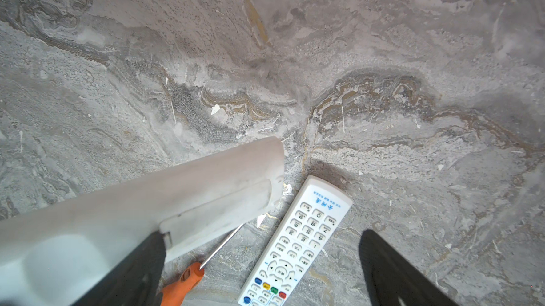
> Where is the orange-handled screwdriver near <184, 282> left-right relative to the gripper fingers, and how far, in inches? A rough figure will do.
Taken left-right from the claw, the orange-handled screwdriver near <184, 282> is located 4 inches left.
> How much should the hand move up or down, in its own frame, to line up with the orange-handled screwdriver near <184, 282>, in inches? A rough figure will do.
For the arm to point straight at the orange-handled screwdriver near <184, 282>, its up/down shift in the end effector's frame is 7 inches down.
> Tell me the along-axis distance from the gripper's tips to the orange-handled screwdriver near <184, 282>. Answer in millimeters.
Counting only the direction the gripper points, the orange-handled screwdriver near <184, 282> is ahead of the jaw tips by 83 millimeters.
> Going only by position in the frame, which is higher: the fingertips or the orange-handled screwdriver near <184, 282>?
The fingertips are higher in the frame.
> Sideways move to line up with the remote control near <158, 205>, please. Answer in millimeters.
In the left-right direction, the remote control near <158, 205> is displaced from the claw by 44 millimeters left.
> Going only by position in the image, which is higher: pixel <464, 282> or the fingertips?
In the image, the fingertips appear higher than pixel <464, 282>.
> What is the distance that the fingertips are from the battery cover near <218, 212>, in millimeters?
Measured from the fingertips, the battery cover near <218, 212> is 25 millimeters away.
